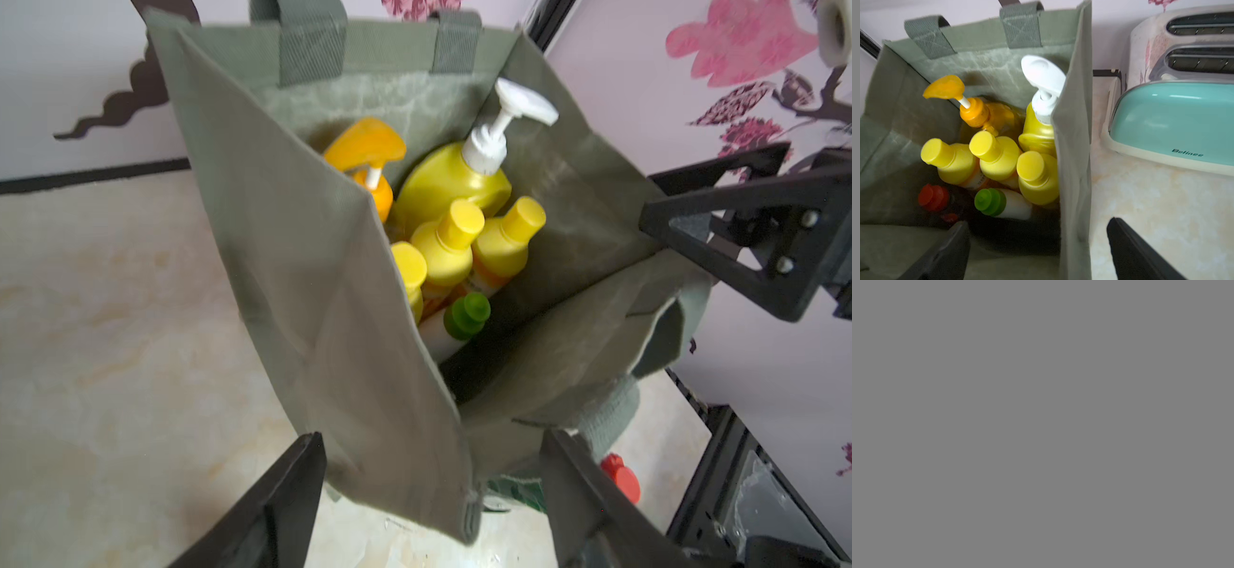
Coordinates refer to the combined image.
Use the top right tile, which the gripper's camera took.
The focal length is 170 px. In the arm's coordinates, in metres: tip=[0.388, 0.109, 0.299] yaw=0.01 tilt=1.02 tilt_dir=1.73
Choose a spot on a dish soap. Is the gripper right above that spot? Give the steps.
Dish soap: at (996, 157)
Where the gripper would land: (1074, 239)
Gap right in the image ≈ -0.070 m
Gap up in the image ≈ 0.075 m
Image right, in the arm's axes = (cos(yaw), sin(yaw)) = (cos(0.01), sin(0.01)) = (1.000, 0.010)
Image up, in the arm's axes = (-sin(yaw), cos(yaw)) = (-0.010, 1.000)
Move = gap right × image right + gap up × image up = -0.070 × (1.000, 0.010) + 0.075 × (-0.010, 1.000) = (-0.071, 0.074) m
Target = tip + move = (0.388, 0.109) + (-0.071, 0.074) = (0.317, 0.183) m
Length of the move = √((-0.071)² + 0.074²) = 0.103 m
Lined up (within 0.02 m)? 0.103 ≥ 0.02, so no
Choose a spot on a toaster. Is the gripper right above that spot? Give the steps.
Toaster: at (1199, 123)
Where the gripper would land: (1074, 239)
Gap right in the image ≈ 0.188 m
Gap up in the image ≈ 0.126 m
Image right, in the arm's axes = (cos(yaw), sin(yaw)) = (cos(0.01), sin(0.01)) = (1.000, 0.010)
Image up, in the arm's axes = (-sin(yaw), cos(yaw)) = (-0.010, 1.000)
Move = gap right × image right + gap up × image up = 0.188 × (1.000, 0.010) + 0.126 × (-0.010, 1.000) = (0.187, 0.128) m
Target = tip + move = (0.388, 0.109) + (0.187, 0.128) = (0.575, 0.237) m
Length of the move = √(0.187² + 0.128²) = 0.227 m
Lined up (within 0.02 m)? 0.227 ≥ 0.02, so no
